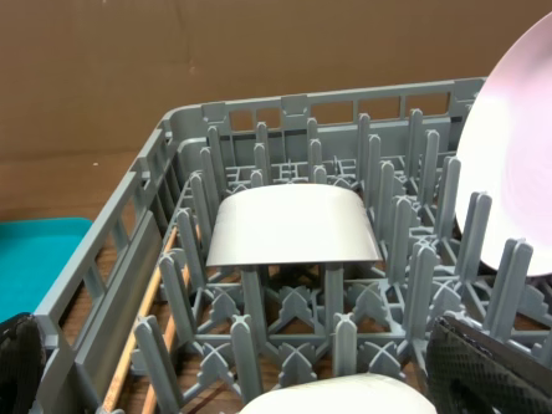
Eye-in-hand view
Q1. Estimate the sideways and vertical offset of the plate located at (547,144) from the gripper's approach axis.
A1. right: 22.8 centimeters, down: 2.1 centimeters

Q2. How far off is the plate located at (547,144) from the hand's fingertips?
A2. 31.0 centimeters

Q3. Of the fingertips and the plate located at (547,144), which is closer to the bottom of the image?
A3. the fingertips

